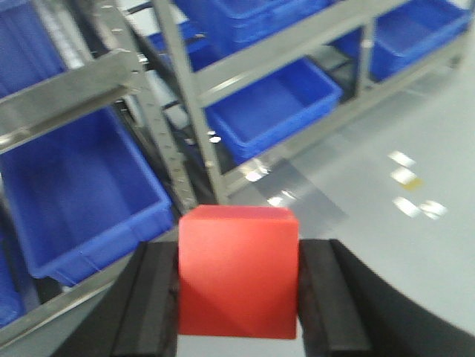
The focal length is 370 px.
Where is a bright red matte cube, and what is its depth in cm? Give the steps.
Pixel: (237, 275)
Endpoints: (178, 270), (298, 273)
Size in the image = √((298 − 178)² + (273 − 270)²) = 120 px
Actual size ≈ 3.4 cm
Depth = focal length × actual size ÷ size in the image = 370 × 3.4 ÷ 120 = 10.5 cm
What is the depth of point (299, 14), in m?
1.08
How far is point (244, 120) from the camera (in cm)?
136.9
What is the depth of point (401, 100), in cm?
149.2
